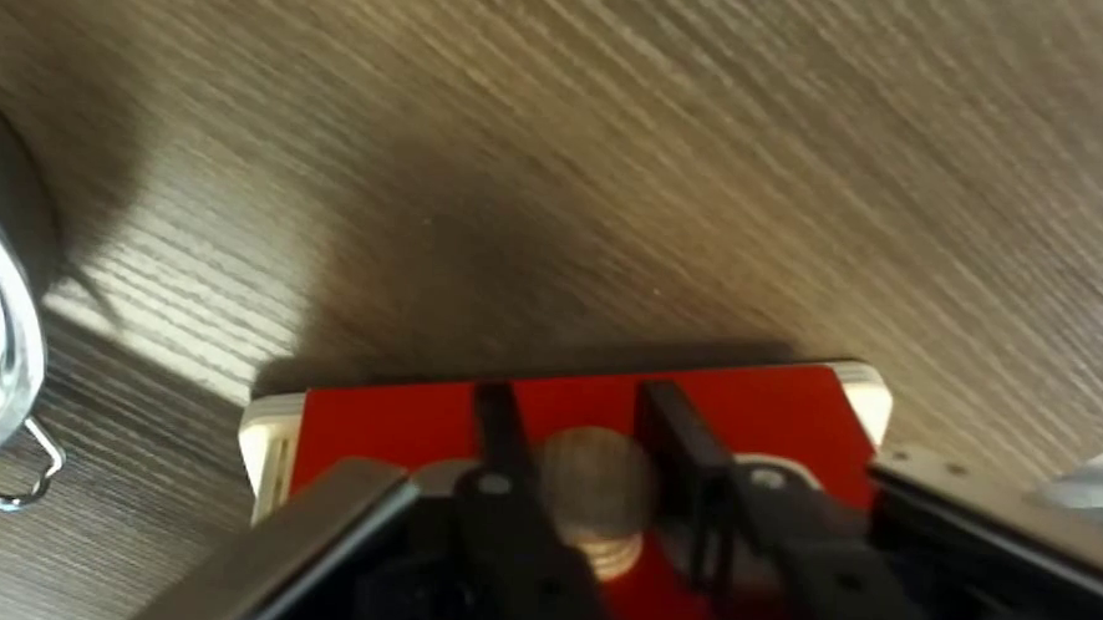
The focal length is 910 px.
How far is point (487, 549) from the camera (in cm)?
11.0
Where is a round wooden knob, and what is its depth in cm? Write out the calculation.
Position in the image: (596, 482)
Opposite edges: (569, 429), (635, 561)
Apparent span = sqrt((635 - 569)^2 + (561 - 429)^2) = 148 px
Actual span ≈ 2.8 cm
Depth = focal length * actual span / apparent span = 910 * 2.8 / 148 = 17.2 cm
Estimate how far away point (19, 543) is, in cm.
26.8
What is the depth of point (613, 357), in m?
0.211
